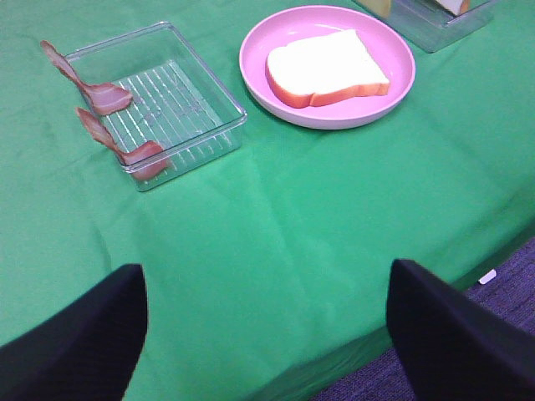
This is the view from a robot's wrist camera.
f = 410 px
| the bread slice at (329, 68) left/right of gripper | right |
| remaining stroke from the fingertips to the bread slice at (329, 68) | 40.6 cm |
